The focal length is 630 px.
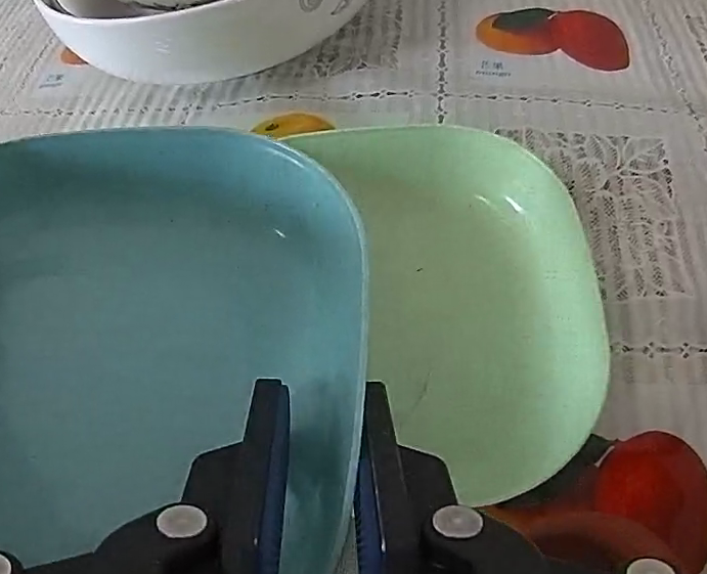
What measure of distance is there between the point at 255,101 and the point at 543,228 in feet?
0.491

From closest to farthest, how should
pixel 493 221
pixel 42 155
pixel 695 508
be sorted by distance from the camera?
pixel 42 155 → pixel 695 508 → pixel 493 221

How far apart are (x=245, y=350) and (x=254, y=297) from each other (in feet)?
0.045

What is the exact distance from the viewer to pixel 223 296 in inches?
6.12

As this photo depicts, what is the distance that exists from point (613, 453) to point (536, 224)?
8.9 centimetres

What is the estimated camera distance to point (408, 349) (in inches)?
8.69

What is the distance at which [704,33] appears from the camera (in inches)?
11.84

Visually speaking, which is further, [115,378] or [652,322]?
[652,322]

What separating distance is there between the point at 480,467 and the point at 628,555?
0.058 meters

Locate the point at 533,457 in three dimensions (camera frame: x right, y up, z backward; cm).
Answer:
(5.7, -5.4, -18.8)

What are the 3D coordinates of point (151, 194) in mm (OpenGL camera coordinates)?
(-55, 25, -165)

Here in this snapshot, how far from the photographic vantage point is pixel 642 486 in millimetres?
186

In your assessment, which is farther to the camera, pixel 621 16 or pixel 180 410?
pixel 621 16

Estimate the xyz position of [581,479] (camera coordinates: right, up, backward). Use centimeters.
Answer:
(7.5, -6.4, -19.1)

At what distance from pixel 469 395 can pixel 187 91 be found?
0.208 metres

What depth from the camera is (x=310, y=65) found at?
305mm

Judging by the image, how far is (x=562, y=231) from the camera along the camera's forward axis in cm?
21.3

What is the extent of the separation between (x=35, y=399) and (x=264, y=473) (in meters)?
0.090

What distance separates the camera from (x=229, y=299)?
15.5cm

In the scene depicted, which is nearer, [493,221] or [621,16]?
[493,221]

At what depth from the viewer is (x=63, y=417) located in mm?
146

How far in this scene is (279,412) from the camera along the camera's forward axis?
106 millimetres

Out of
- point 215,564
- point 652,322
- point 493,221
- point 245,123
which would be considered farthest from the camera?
point 245,123
